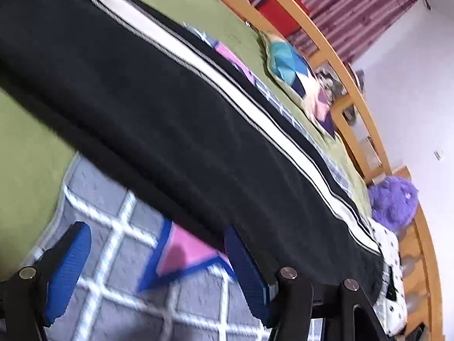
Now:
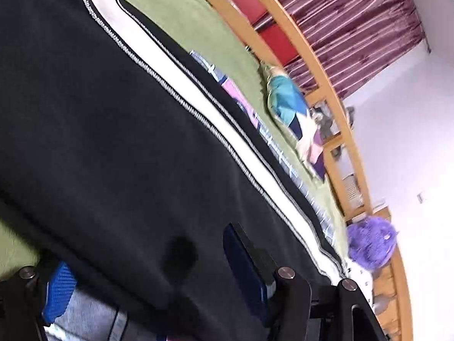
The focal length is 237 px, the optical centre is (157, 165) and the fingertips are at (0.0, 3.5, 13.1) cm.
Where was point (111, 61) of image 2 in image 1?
[113, 33]
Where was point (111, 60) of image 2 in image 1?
[113, 33]
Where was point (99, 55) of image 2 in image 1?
[103, 29]
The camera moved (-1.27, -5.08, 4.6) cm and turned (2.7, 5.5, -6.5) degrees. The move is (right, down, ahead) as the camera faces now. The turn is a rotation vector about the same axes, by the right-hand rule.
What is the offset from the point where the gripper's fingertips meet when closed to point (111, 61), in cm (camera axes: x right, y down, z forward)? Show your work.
Same point in image 1: (113, 33)
Lens distortion: too large to triangulate
Depth ≈ 15.3 cm
Right of the camera ≈ -3.3 cm
Down from the camera ≈ -7.3 cm
Offset = (right, down, depth) - fingertips = (-3.3, -7.3, 15.3) - (0.0, 3.5, 13.1) = (-3.3, -10.8, 2.2) cm
Between the fingers? no
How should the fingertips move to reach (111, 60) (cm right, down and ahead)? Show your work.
Same point in image 1: (113, 33)
Lens distortion: too large to triangulate
Depth ≈ 15.4 cm
Right of the camera ≈ -3.3 cm
Down from the camera ≈ -7.4 cm
Offset = (right, down, depth) - fingertips = (-3.3, -7.4, 15.4) - (0.0, 3.5, 13.1) = (-3.3, -10.9, 2.3) cm
Between the fingers? no
